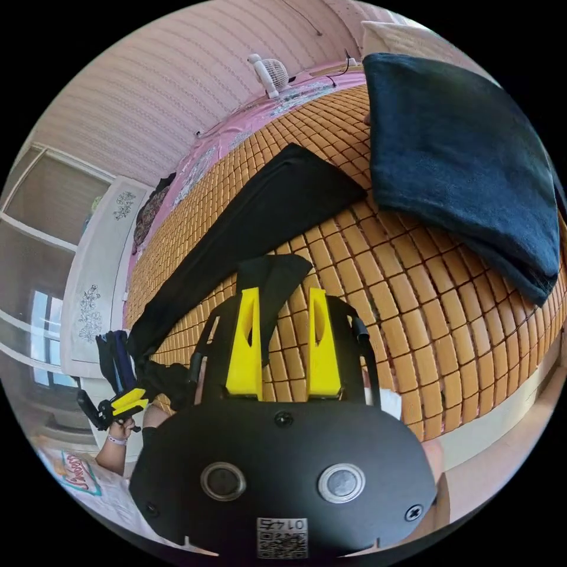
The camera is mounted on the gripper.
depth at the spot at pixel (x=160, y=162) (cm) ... 111
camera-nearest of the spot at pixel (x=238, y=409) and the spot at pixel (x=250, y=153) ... spot at pixel (x=238, y=409)
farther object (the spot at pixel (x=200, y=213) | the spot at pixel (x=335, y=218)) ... spot at pixel (x=200, y=213)
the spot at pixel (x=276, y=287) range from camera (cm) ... 22
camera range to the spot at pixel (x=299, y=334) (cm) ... 20
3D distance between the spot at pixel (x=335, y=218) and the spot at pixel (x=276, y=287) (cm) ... 12
